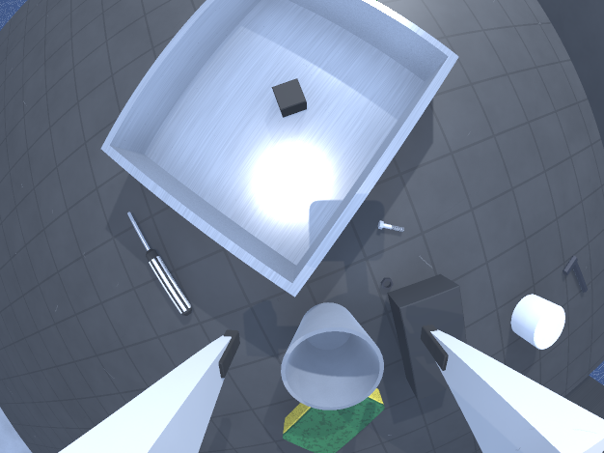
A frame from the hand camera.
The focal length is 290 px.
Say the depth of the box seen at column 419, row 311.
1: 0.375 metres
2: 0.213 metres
2

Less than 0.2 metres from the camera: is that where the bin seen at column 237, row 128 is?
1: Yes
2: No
2

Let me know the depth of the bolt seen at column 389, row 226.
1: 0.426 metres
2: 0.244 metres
2

